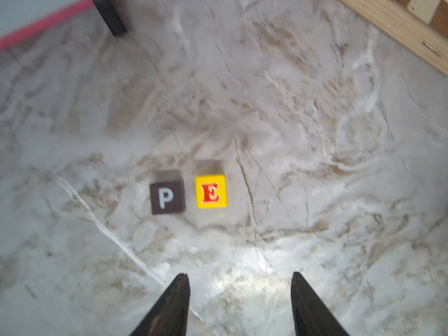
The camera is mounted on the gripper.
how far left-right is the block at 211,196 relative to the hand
Around 29 millimetres left.

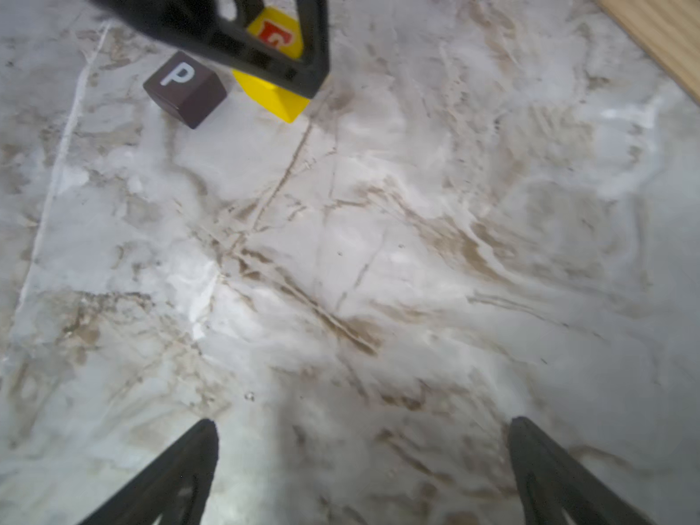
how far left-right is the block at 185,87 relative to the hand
Around 98 millimetres left.

